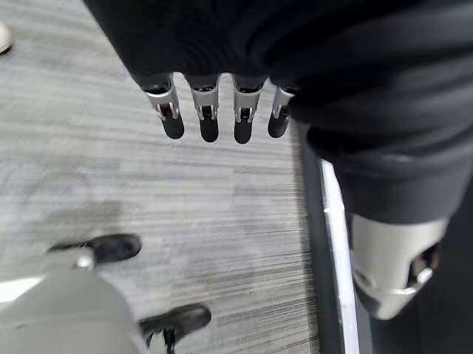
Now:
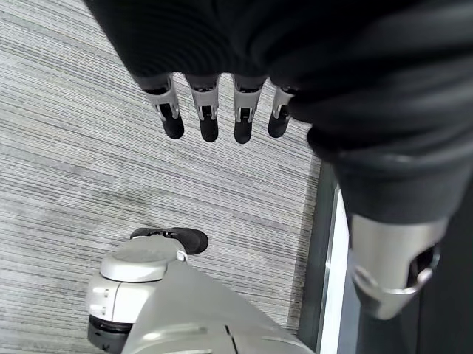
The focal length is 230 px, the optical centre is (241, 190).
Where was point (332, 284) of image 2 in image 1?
[330, 212]
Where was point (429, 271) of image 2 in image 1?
on the gripper
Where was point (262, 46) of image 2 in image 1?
on the gripper
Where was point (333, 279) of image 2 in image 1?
[330, 208]
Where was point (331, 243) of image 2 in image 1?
[322, 179]
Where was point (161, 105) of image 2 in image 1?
on the gripper
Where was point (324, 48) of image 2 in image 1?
on the gripper
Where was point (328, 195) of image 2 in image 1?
hidden
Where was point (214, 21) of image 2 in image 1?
on the gripper
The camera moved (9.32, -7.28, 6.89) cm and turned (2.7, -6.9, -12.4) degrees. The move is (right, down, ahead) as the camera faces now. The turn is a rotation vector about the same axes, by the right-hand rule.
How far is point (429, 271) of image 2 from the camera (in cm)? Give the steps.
Match in image 1: it moves with the camera, so can't triangulate
Depth by eye: about 8.5 cm
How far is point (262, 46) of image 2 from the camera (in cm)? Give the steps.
Match in image 1: it moves with the camera, so can't triangulate
Depth by eye: about 5.9 cm
